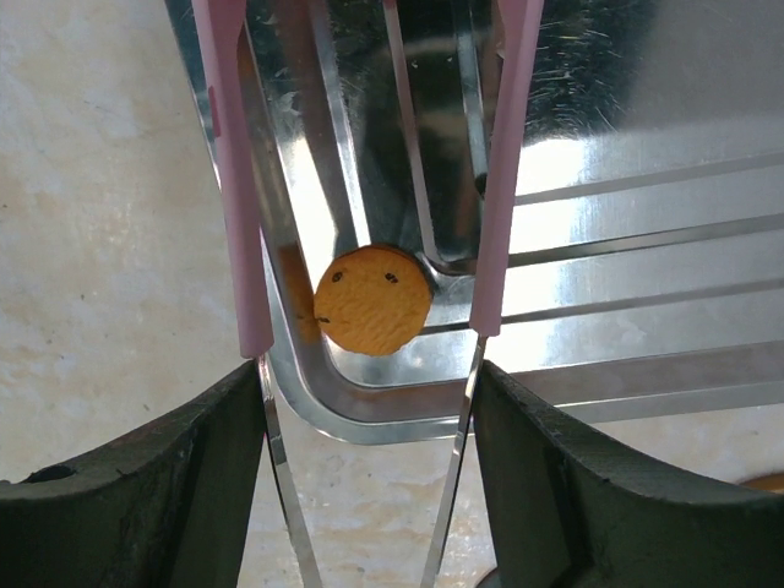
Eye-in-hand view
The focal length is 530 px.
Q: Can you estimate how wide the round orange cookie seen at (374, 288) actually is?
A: 4.1 centimetres
